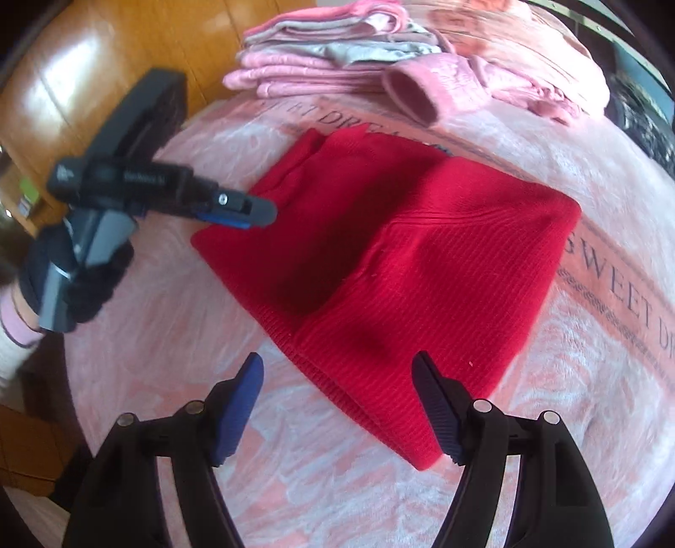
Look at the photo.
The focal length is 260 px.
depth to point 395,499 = 13cm
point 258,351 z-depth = 20cm
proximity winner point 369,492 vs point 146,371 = point 369,492
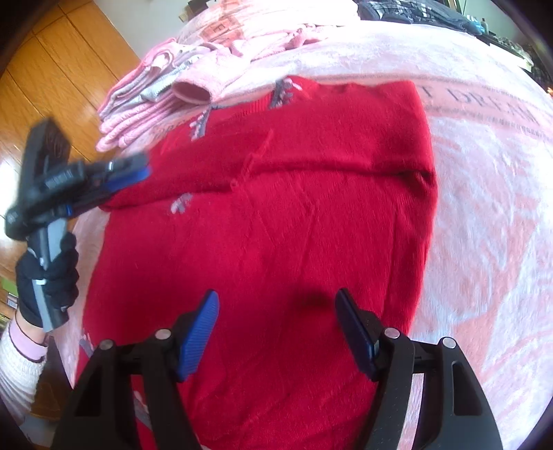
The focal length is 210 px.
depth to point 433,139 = 15cm
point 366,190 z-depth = 15cm
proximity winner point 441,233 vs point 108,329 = point 441,233
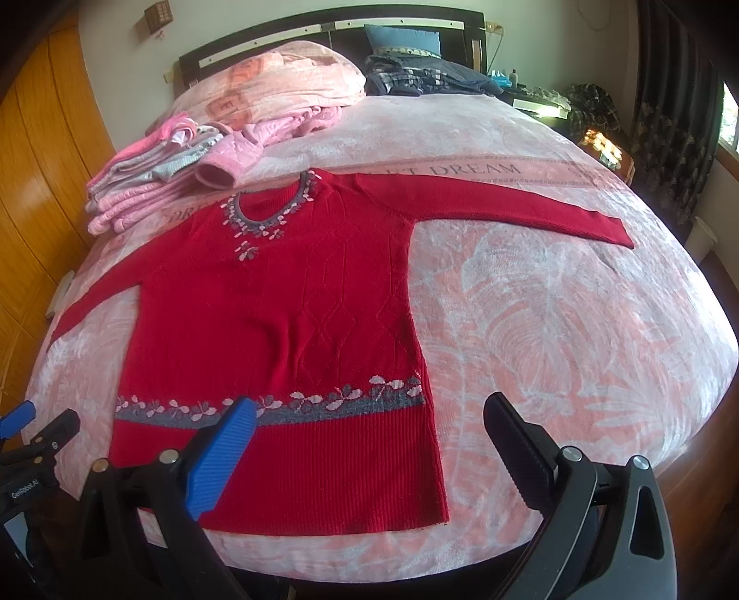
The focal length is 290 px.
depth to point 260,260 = 37cm
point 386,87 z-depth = 98cm
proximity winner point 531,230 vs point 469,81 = point 531,230
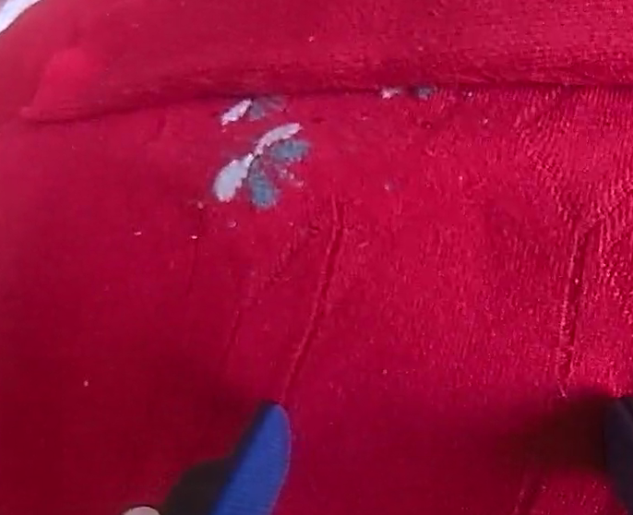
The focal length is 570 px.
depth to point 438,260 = 13cm
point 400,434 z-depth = 12cm
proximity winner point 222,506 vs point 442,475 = point 222,506
